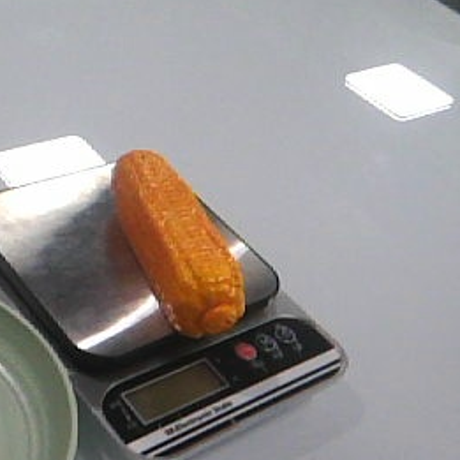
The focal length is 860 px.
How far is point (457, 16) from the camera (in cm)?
89.8
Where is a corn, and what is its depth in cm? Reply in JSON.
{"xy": [189, 265], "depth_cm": 42.0}
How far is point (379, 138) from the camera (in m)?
0.69
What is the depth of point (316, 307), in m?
0.54
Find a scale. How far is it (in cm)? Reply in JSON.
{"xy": [166, 392], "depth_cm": 43.1}
